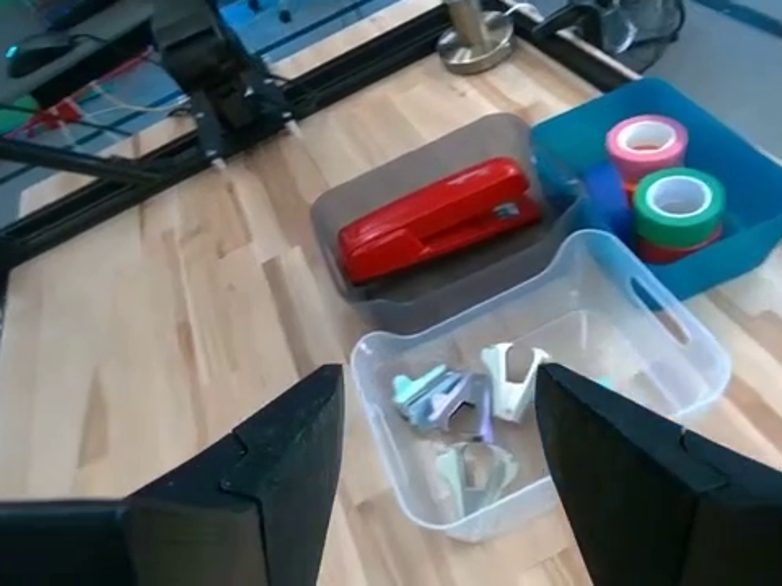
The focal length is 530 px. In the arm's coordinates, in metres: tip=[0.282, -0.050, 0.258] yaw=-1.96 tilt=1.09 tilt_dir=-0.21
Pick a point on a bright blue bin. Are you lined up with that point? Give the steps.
Bright blue bin: pixel (766, 201)
Spot straight below the gripper: below the picture
Gap right in the picture ≈ 0.195 m
Gap up in the picture ≈ 0.238 m
Picture right, in the arm's axes = (cos(yaw), sin(yaw)) = (cos(-1.96), sin(-1.96)) = (-0.379, -0.925)
Picture up, in the arm's axes = (-sin(yaw), cos(yaw)) = (0.925, -0.379)
Move = gap right × picture right + gap up × picture up = 0.195 × (-0.379, -0.925) + 0.238 × (0.925, -0.379) = (0.146, -0.271) m
Target = tip + move = (0.282, -0.050) + (0.146, -0.271) = (0.428, -0.321) m
Length of the move = √(0.146² + (-0.271)²) = 0.308 m
Lined up (within 0.02 m)? 0.308 ≥ 0.02, so no
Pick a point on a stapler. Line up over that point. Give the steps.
Stapler: pixel (437, 225)
Spot straight below the gripper: below the picture
Gap right in the picture ≈ -0.043 m
Gap up in the picture ≈ 0.272 m
Picture right, in the arm's axes = (cos(yaw), sin(yaw)) = (cos(-1.96), sin(-1.96)) = (-0.379, -0.925)
Picture up, in the arm's axes = (-sin(yaw), cos(yaw)) = (0.925, -0.379)
Move = gap right × picture right + gap up × picture up = -0.043 × (-0.379, -0.925) + 0.272 × (0.925, -0.379) = (0.268, -0.063) m
Target = tip + move = (0.282, -0.050) + (0.268, -0.063) = (0.550, -0.113) m
Length of the move = √(0.268² + (-0.063)²) = 0.275 m
Lined up before moving (within 0.02 m)? 0.275 ≥ 0.02, so no
